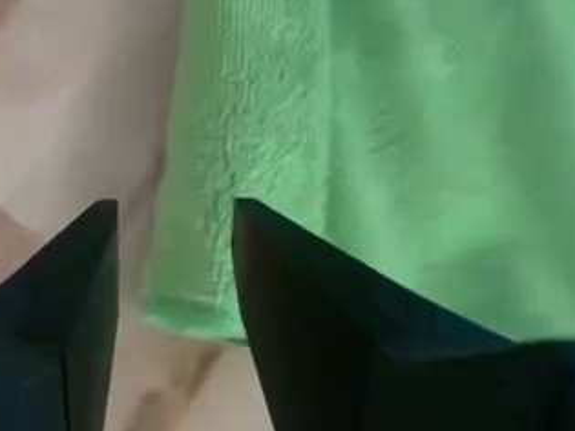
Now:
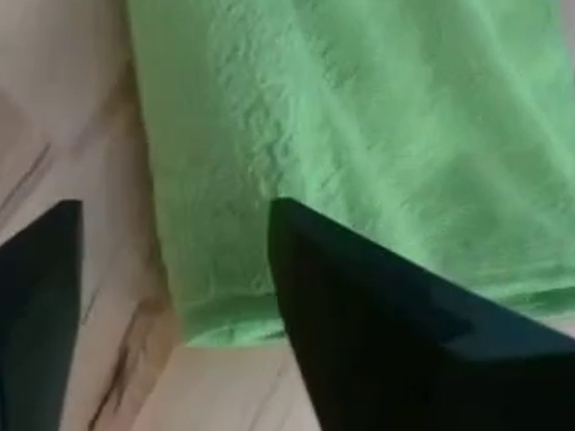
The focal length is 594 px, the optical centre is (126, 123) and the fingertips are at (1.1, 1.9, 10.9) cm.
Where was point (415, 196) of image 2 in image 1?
[428, 267]
